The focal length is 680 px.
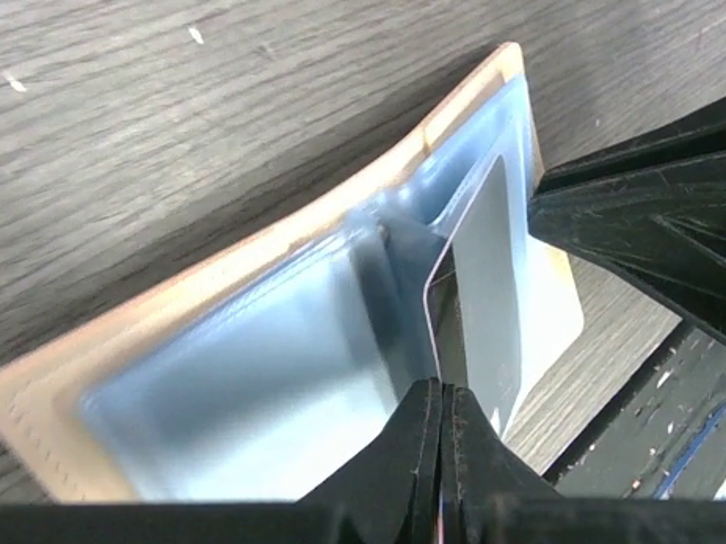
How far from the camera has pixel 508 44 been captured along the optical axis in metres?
0.191

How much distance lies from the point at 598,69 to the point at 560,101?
0.076 feet

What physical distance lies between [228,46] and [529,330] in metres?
0.118

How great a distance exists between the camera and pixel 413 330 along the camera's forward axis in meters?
0.161

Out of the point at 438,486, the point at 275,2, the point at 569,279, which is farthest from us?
the point at 569,279

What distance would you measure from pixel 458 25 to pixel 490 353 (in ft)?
0.291

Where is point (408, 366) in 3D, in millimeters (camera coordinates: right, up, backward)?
(12, -24, -170)

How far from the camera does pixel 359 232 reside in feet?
0.523

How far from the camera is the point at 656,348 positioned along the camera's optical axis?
0.285 meters

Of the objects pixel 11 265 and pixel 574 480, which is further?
pixel 574 480

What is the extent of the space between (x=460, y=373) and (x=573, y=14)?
0.411 ft

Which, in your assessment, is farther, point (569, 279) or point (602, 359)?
point (602, 359)

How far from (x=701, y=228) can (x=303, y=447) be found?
0.118 m

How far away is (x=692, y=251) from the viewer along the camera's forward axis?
0.583 ft

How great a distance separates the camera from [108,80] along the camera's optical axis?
13.3 cm

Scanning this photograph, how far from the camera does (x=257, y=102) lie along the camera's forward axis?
15.1cm

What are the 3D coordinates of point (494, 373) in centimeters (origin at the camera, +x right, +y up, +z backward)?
(3.7, -2.8, -18.3)

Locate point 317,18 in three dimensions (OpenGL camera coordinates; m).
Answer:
(-0.009, 0.057, -0.158)

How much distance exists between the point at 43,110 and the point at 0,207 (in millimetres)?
18

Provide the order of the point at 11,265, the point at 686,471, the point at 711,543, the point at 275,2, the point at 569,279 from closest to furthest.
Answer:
the point at 711,543 → the point at 11,265 → the point at 275,2 → the point at 569,279 → the point at 686,471

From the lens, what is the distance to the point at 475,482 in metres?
0.085

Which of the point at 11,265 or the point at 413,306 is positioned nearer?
the point at 11,265

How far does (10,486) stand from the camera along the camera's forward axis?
0.130 metres
